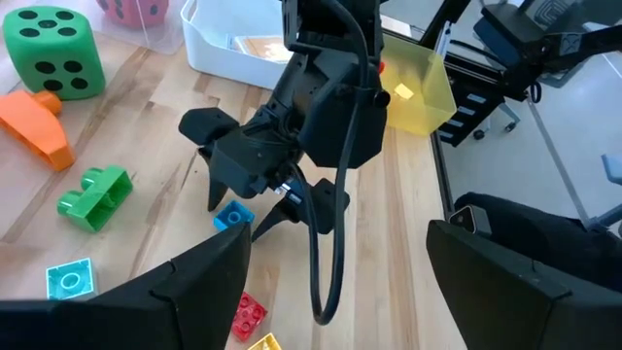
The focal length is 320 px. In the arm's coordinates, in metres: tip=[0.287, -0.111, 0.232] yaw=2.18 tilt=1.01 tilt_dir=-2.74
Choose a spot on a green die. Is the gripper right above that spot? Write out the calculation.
Green die: at (51, 51)
Going straight down, the gripper lands at: (248, 342)
Gap right in the image ≈ -0.255 m
Gap up in the image ≈ 0.264 m
Image right, in the arm's axes = (cos(yaw), sin(yaw)) = (cos(2.18), sin(2.18)) = (-0.572, 0.820)
Image up, in the arm's axes = (-sin(yaw), cos(yaw)) = (-0.820, -0.572)
Move = gap right × image right + gap up × image up = -0.255 × (-0.572, 0.820) + 0.264 × (-0.820, -0.572) = (-0.071, -0.360) m
Target = tip + move = (0.287, -0.111) + (-0.071, -0.360) = (0.216, -0.471) m
Length of the move = √((-0.071)² + (-0.360)²) = 0.367 m
Lined up (within 0.02 m)? 0.367 ≥ 0.02, so no
